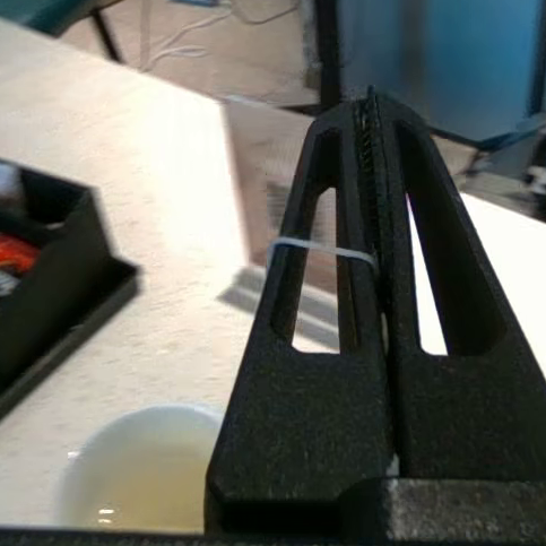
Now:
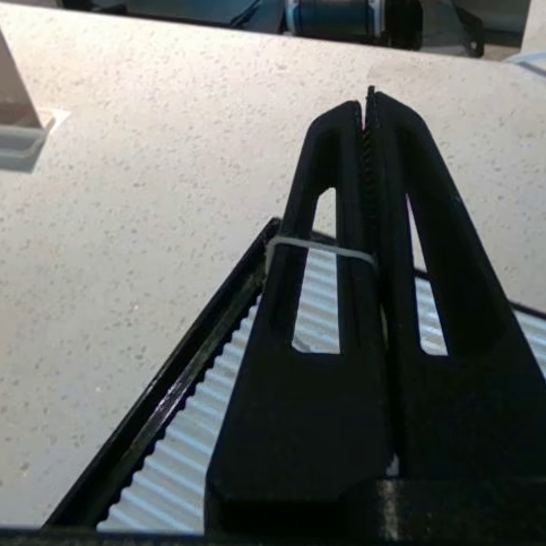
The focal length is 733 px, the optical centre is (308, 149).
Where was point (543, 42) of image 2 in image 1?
out of view
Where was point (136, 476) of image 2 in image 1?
out of view
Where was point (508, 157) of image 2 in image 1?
out of view
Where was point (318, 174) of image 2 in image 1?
on the gripper
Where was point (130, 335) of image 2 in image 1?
out of view
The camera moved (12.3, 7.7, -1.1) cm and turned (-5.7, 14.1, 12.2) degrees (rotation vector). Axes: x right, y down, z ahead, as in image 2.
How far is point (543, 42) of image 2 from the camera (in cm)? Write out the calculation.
Match in image 1: out of view, so can't triangulate
Estimated depth: about 56.6 cm
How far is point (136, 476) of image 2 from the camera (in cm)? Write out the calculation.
Match in image 1: out of view, so can't triangulate
Estimated depth: about 19.9 cm
